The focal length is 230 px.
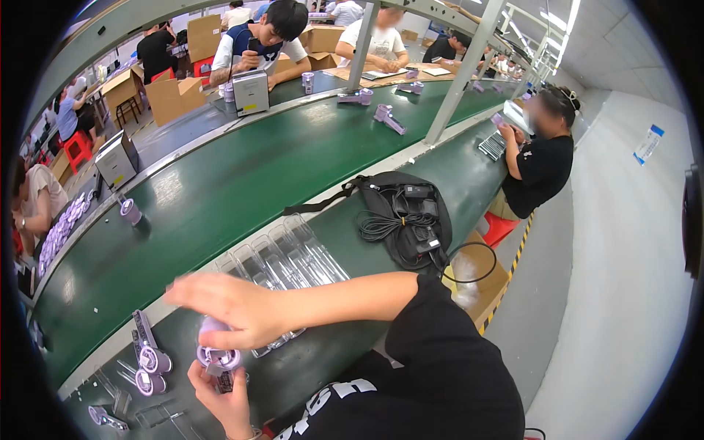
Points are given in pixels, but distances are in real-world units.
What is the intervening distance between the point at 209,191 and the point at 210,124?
362mm

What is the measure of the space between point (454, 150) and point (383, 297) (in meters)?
0.785

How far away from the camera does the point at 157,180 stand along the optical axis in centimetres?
48.9

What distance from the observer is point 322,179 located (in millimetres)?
606

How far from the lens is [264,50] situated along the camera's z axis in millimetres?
835

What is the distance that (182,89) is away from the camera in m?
1.370

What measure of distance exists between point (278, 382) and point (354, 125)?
0.841 metres

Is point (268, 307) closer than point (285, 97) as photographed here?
Yes

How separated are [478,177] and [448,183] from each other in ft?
0.607

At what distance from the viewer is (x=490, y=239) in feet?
4.070

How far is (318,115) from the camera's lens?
784 mm

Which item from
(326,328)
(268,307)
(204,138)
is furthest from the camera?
(204,138)

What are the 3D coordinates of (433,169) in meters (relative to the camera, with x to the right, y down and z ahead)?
(0.260, -0.172, 0.718)

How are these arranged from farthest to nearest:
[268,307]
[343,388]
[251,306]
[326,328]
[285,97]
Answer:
[285,97]
[326,328]
[343,388]
[268,307]
[251,306]

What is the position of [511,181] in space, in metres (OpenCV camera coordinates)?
(0.776, -0.196, 0.919)

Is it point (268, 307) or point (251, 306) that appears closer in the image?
point (251, 306)

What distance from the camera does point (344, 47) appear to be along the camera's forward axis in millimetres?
1079

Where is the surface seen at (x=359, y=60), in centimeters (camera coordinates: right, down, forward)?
(1.4, -68.6, 78.6)

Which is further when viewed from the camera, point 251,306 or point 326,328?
point 326,328

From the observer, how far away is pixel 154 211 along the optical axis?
44.7 centimetres

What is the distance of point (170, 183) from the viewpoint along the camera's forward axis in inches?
19.26

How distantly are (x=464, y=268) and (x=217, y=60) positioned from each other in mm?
1701

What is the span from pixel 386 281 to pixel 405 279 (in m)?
0.028
